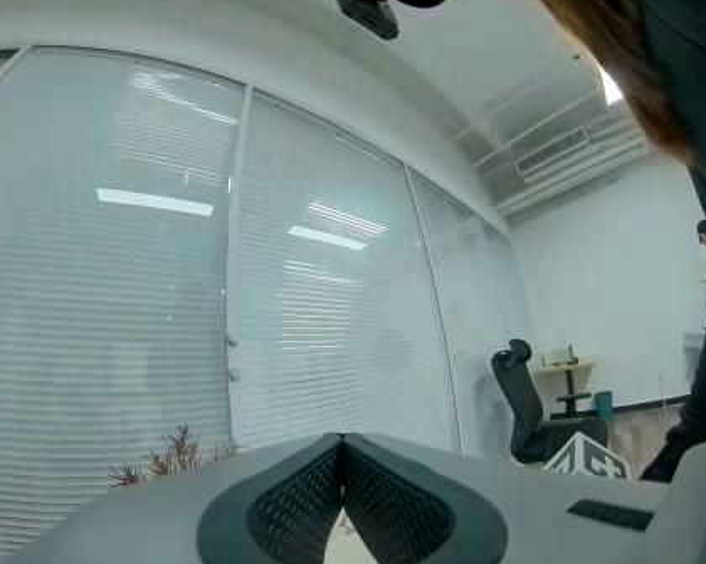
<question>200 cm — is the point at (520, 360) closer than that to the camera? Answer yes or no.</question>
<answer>Yes.</answer>
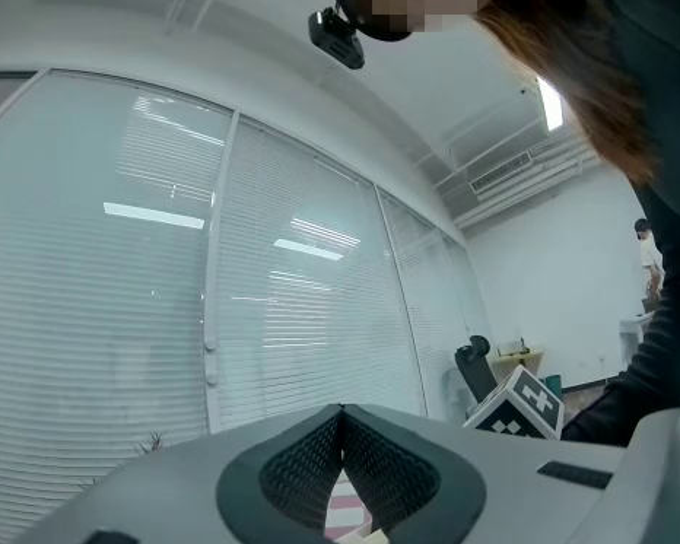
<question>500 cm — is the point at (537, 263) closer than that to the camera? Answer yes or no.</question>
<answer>Yes.</answer>
